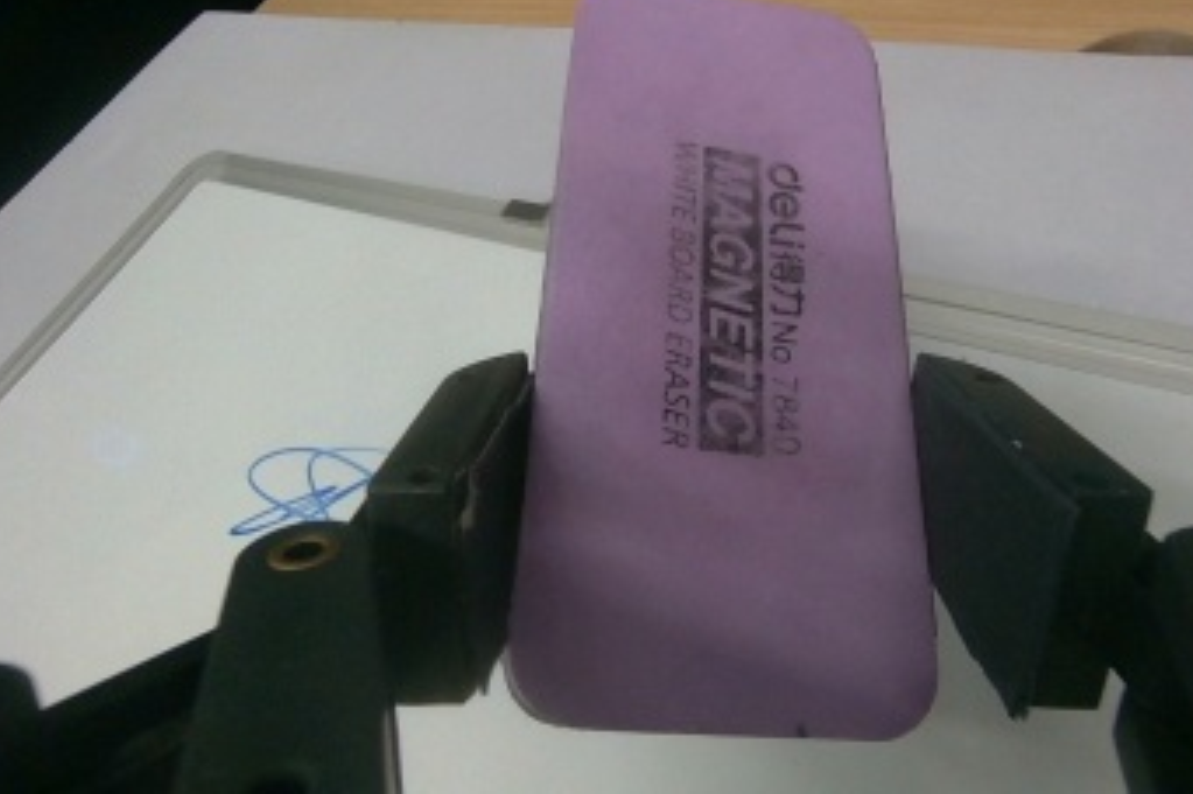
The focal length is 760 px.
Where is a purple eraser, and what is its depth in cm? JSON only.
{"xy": [722, 610], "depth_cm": 8.5}
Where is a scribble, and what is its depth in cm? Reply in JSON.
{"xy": [302, 477], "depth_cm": 24.3}
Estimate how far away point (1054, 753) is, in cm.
14.3
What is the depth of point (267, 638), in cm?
5.5
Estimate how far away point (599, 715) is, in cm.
8.2
